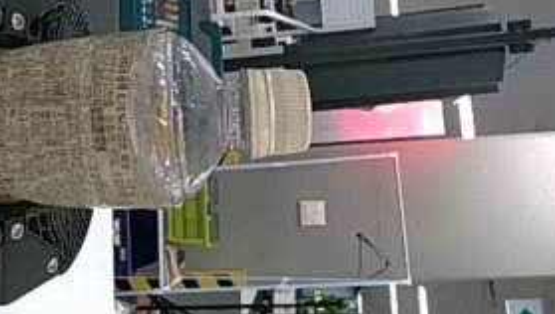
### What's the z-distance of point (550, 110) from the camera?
The range from the camera to point (550, 110) is 2.68 metres.

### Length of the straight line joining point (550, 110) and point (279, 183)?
From point (550, 110) to point (279, 183) it is 1.72 metres.

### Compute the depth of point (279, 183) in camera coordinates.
The depth at point (279, 183) is 2.24 metres.

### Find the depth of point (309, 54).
From where the picture was taken, point (309, 54) is about 1.48 metres away.

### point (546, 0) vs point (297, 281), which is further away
Comparing how far point (546, 0) and point (297, 281) are from the camera, the farther is point (546, 0).

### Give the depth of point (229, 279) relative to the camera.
From the lens, point (229, 279) is about 2.22 metres away.

